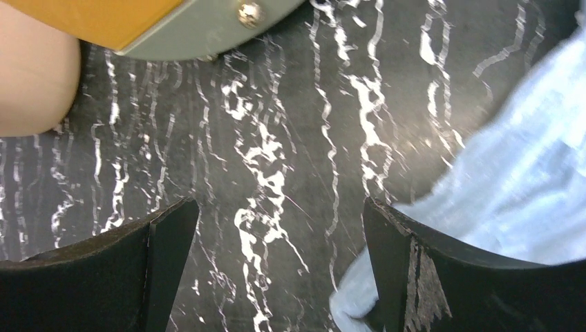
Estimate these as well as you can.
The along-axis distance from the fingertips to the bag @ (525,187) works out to 0.015m.
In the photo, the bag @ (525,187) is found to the right of the gripper.
